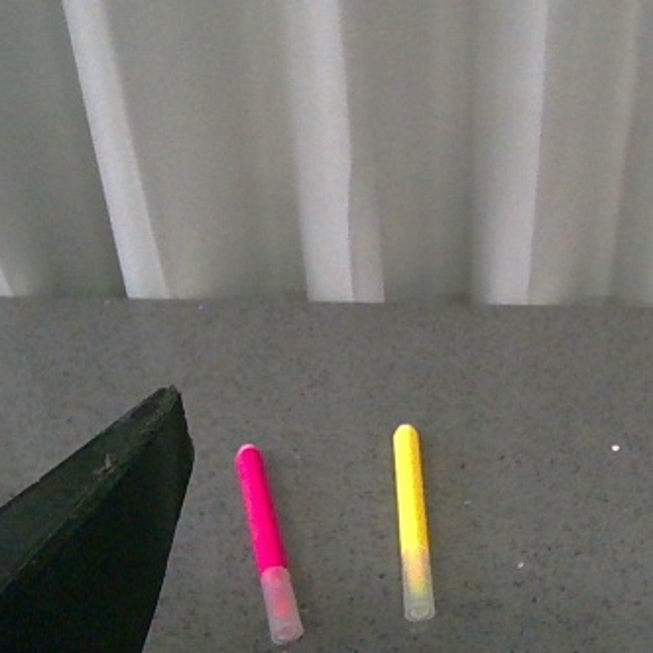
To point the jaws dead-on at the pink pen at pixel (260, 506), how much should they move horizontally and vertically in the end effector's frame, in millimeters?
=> It's 107 millimeters left and 283 millimeters down.
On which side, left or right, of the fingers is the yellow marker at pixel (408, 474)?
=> Pretty sure it's left.
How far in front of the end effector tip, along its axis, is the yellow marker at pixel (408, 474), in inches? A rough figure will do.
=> Approximately 10 inches.
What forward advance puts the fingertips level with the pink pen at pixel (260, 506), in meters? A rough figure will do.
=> Close to 0.23 meters.
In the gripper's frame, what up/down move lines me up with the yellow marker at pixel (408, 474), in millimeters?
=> Move 280 millimeters down.
